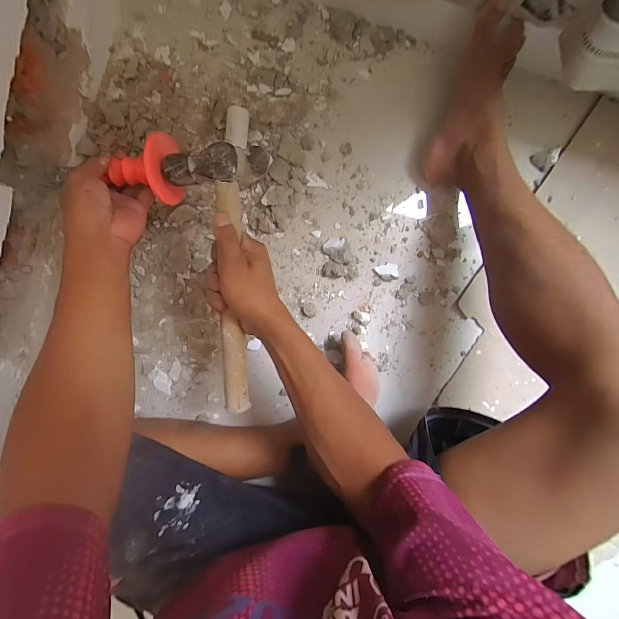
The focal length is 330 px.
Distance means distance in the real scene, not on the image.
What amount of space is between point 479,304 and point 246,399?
0.427 m

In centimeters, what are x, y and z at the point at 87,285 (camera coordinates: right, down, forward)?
(-22.4, -2.4, 33.7)

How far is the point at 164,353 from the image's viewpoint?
1.690 feet

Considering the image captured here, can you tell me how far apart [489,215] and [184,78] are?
0.478m

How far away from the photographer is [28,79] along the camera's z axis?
0.388 meters

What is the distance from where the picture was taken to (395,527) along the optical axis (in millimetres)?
319

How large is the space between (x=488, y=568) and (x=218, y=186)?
16.24 inches

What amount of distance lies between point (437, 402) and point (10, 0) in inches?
28.29

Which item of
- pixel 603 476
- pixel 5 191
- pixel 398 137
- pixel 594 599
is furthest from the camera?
pixel 594 599

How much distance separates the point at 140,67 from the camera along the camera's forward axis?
1.568ft

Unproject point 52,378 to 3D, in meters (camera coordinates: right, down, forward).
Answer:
(-0.226, 0.061, 0.293)

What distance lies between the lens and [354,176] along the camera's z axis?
52.7 centimetres

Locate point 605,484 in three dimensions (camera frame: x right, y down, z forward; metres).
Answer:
(0.289, 0.171, 0.326)

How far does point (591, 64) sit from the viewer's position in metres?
0.439

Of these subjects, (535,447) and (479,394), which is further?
(479,394)

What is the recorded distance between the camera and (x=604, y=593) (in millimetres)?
705

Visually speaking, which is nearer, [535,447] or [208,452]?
[535,447]

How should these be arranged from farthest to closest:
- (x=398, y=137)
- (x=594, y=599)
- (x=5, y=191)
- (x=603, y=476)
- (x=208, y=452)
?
(x=594, y=599) → (x=398, y=137) → (x=208, y=452) → (x=5, y=191) → (x=603, y=476)

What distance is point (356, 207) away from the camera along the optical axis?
1.738 feet

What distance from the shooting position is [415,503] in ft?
0.953

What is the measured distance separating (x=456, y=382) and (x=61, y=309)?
0.558 metres

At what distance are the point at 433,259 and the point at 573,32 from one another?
326mm

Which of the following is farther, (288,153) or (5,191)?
(288,153)
